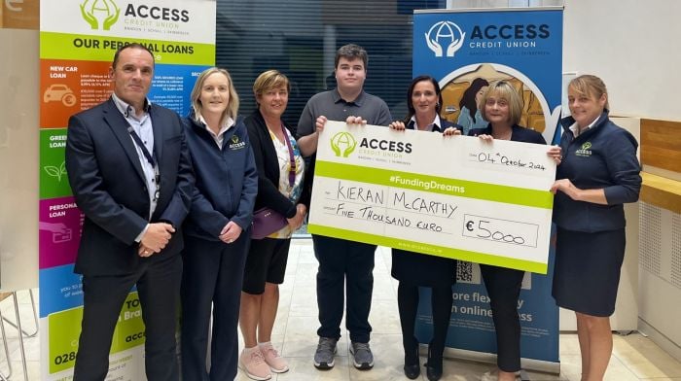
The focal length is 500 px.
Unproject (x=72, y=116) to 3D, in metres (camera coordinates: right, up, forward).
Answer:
(-1.06, 0.29, 1.98)

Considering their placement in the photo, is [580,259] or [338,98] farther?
[338,98]

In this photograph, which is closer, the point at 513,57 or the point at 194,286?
the point at 194,286

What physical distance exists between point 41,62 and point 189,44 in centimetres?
68

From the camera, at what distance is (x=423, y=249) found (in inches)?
98.0

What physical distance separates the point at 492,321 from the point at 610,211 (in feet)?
3.20

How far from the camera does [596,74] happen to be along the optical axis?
4.00 metres

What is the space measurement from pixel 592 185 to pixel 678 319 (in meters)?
1.46

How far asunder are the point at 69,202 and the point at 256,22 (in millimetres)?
3778

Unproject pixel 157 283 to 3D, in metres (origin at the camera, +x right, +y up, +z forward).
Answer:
(-0.78, -0.39, 2.13)

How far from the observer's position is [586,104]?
2.24 m

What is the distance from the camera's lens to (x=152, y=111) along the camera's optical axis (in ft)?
7.08

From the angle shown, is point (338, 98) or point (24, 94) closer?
point (24, 94)

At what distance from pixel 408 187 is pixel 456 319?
973 mm

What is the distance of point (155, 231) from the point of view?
198 cm

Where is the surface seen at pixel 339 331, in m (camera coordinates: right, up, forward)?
(-0.01, -0.85, 3.01)

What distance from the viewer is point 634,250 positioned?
3324mm

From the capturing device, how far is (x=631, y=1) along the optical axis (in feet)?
11.7

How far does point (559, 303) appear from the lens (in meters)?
2.43

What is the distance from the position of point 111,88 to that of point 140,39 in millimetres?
283

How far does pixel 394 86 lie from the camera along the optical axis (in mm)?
5547
